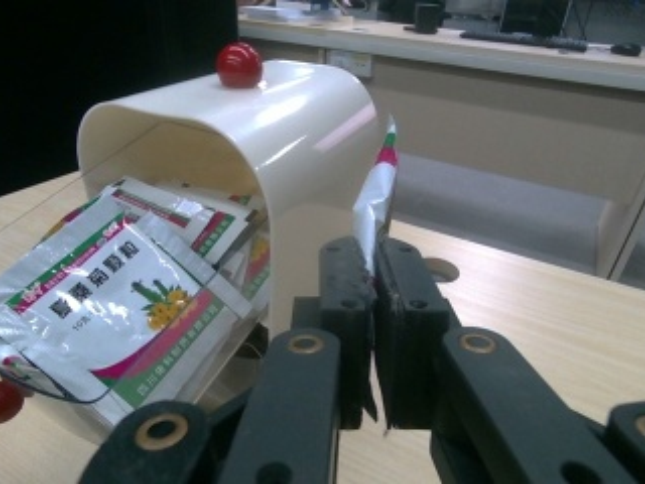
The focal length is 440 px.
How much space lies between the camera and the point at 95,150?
0.820 feet

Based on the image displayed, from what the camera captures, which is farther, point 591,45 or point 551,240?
point 551,240

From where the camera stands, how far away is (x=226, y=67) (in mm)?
236

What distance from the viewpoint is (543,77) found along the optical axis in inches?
51.90

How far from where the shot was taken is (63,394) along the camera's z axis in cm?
15.9

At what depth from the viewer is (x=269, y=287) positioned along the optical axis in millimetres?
223

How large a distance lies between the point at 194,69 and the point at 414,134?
30.61 inches

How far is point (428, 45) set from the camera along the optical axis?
1.408 meters

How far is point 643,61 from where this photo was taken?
1.275 meters

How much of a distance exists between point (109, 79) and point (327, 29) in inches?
30.05

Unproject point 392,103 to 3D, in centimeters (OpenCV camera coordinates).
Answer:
(24.9, -49.5, 156.7)

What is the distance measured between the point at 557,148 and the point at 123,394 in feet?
4.960

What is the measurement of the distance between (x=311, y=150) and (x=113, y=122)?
11.2 centimetres

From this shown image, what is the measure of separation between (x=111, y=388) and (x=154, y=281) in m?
0.047

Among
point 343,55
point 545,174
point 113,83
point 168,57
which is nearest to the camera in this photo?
point 113,83

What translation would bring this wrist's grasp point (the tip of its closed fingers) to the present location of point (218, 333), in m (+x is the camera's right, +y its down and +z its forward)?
(-0.058, 0.037, 0.095)

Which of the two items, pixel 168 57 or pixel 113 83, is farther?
pixel 168 57

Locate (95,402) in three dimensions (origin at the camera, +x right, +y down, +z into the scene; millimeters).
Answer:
(-88, 62, 169)

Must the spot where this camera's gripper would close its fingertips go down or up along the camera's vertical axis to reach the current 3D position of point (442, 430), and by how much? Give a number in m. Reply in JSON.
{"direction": "down", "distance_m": 0.026}

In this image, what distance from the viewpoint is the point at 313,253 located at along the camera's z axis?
0.855 ft

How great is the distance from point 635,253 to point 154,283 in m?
1.996

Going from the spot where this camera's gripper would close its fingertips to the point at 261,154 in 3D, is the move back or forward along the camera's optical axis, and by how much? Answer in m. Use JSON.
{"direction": "forward", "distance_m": 0.086}

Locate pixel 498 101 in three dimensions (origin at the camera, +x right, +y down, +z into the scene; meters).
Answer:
(0.567, -0.451, 1.402)

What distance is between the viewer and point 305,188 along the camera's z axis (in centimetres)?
22.7

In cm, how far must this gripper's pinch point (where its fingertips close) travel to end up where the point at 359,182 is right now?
20.0

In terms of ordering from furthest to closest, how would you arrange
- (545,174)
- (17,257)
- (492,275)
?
(545,174), (492,275), (17,257)

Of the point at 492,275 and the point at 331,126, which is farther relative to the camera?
the point at 492,275
